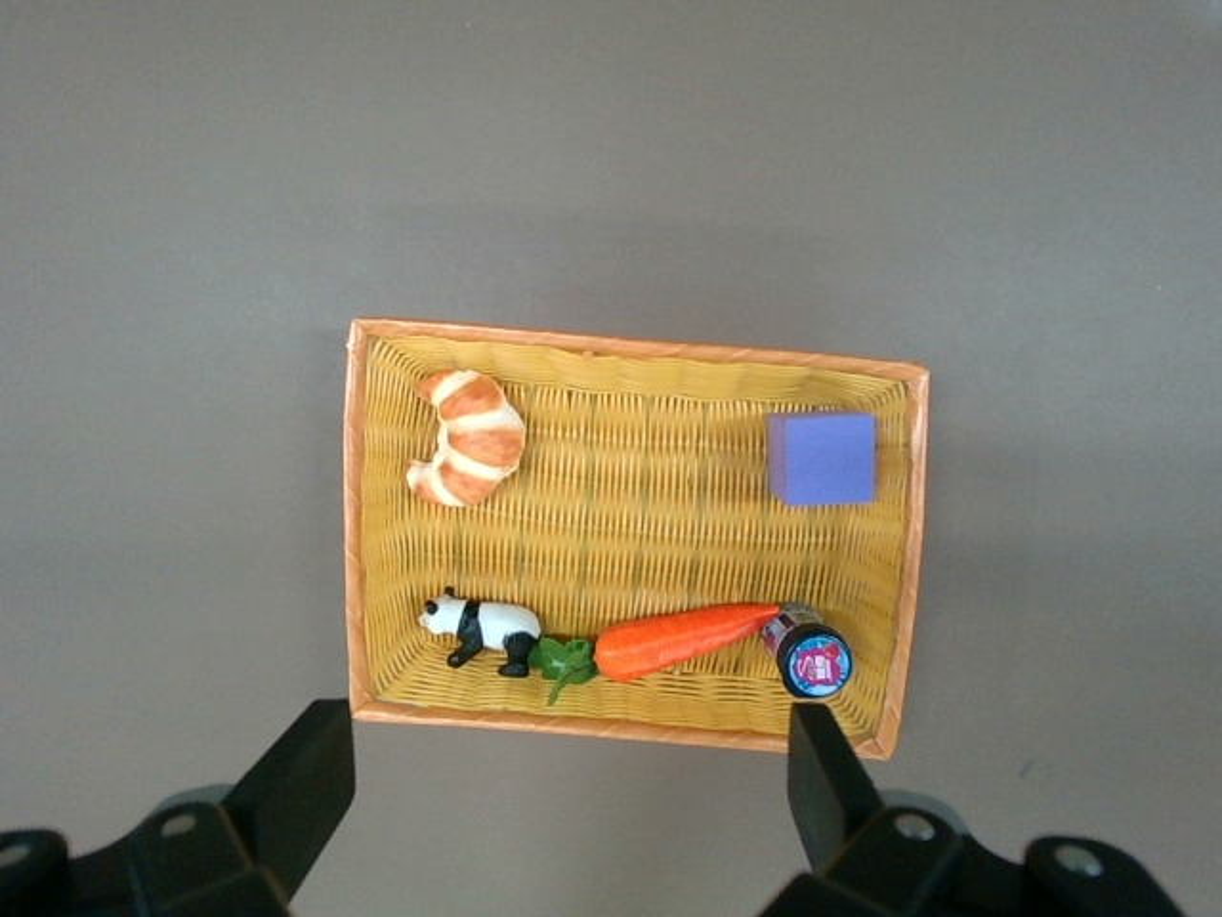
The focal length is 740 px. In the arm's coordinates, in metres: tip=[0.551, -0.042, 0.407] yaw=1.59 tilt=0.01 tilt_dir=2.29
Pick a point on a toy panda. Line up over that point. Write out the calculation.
Toy panda: pixel (485, 625)
Going straight down, the gripper lands at: (602, 503)
Offset right in the image ~ -0.088 m
Offset up in the image ~ -0.086 m
Image right, in the arm's axes = (cos(yaw), sin(yaw)) = (cos(1.59), sin(1.59)) = (-0.019, 1.000)
Image up, in the arm's axes = (-sin(yaw), cos(yaw)) = (-1.000, -0.019)
Move = offset right * image right + offset up * image up = -0.088 * (-0.019, 1.000) + (-0.086) * (-1.000, -0.019) = (0.088, -0.086) m
Target = tip + move = (0.551, -0.042) + (0.088, -0.086) = (0.639, -0.128) m
Distance to move = sqrt(0.088**2 + (-0.086)**2) = 0.123 m
Already lined up (within 0.02 m)? 0.123 >= 0.02, so no
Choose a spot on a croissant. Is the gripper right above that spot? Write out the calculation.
Croissant: pixel (482, 438)
Going straight down, the gripper lands at: (602, 503)
Offset right in the image ~ -0.082 m
Offset up in the image ~ 0.054 m
Image right, in the arm's axes = (cos(yaw), sin(yaw)) = (cos(1.59), sin(1.59)) = (-0.019, 1.000)
Image up, in the arm's axes = (-sin(yaw), cos(yaw)) = (-1.000, -0.019)
Move = offset right * image right + offset up * image up = -0.082 * (-0.019, 1.000) + 0.054 * (-1.000, -0.019) = (-0.052, -0.083) m
Target = tip + move = (0.551, -0.042) + (-0.052, -0.083) = (0.499, -0.125) m
Distance to move = sqrt((-0.052)**2 + (-0.083)**2) = 0.098 m
Lined up (within 0.02 m)? 0.098 >= 0.02, so no
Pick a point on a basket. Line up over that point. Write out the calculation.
Basket: pixel (638, 511)
Going straight down, the gripper lands at: (602, 503)
Offset right in the image ~ 0.028 m
Offset up in the image ~ -0.006 m
Image right, in the arm's axes = (cos(yaw), sin(yaw)) = (cos(1.59), sin(1.59)) = (-0.019, 1.000)
Image up, in the arm's axes = (-sin(yaw), cos(yaw)) = (-1.000, -0.019)
Move = offset right * image right + offset up * image up = 0.028 * (-0.019, 1.000) + (-0.006) * (-1.000, -0.019) = (0.005, 0.028) m
Target = tip + move = (0.551, -0.042) + (0.005, 0.028) = (0.556, -0.014) m
Distance to move = sqrt(0.005**2 + 0.028**2) = 0.028 m
Already lined up (within 0.02 m)? 0.028 >= 0.02, so no
